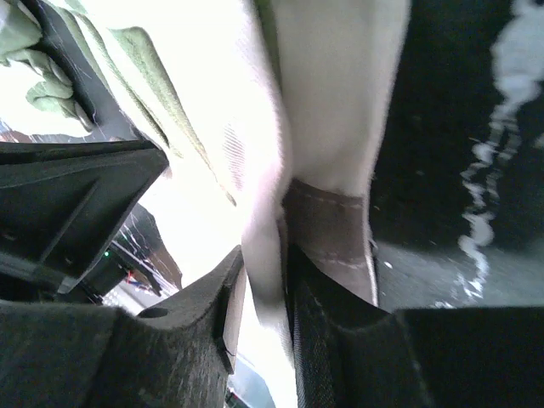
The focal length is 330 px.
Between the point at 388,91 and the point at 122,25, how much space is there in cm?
9.8

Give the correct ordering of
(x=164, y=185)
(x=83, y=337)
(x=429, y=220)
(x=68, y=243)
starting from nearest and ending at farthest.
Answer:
(x=83, y=337), (x=429, y=220), (x=68, y=243), (x=164, y=185)

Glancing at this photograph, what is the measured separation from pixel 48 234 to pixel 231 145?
114 millimetres

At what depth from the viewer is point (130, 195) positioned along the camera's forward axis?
7.16 inches

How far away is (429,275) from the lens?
12.3 centimetres

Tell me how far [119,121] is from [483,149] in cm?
20.4

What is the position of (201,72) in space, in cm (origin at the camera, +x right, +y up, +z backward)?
(-2.2, 4.2, -10.4)

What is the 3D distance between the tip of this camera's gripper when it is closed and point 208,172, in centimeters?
4.8

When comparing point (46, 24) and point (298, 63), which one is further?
point (46, 24)

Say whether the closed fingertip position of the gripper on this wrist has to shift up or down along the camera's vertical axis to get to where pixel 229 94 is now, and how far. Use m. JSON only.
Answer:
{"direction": "up", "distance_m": 0.053}

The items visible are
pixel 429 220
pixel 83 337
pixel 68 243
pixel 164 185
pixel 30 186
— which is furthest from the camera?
pixel 164 185

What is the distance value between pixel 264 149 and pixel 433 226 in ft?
0.197

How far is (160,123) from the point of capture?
0.525 ft

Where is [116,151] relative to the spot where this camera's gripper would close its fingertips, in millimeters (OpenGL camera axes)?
(-80, 49, -25)

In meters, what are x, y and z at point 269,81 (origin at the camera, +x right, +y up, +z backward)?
(-0.001, 0.033, -0.088)

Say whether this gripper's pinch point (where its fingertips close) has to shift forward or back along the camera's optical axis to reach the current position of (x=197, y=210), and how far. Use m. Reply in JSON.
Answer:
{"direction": "forward", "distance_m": 0.049}

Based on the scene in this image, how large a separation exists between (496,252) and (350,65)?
6.9cm

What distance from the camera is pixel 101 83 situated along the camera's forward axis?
0.194 m

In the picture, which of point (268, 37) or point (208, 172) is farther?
point (208, 172)

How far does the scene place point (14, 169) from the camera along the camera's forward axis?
0.141 meters

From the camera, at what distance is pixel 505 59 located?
2.67 inches

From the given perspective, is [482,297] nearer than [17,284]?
Yes

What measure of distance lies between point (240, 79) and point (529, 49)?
6.5cm

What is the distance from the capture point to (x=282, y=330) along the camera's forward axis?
129mm

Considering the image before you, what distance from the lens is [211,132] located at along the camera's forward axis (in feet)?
0.380

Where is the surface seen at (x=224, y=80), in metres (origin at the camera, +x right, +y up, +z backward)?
(-0.014, 0.037, -0.097)

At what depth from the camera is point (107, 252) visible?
0.550 meters
